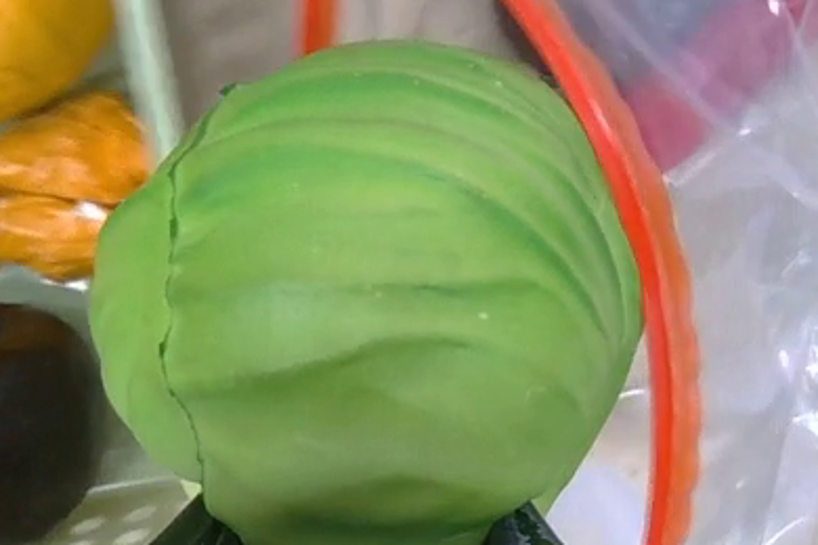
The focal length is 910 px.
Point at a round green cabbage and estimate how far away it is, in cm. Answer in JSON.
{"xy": [368, 323], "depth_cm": 10.4}
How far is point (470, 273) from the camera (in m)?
0.106
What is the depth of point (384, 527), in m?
0.110
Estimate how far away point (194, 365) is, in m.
0.105
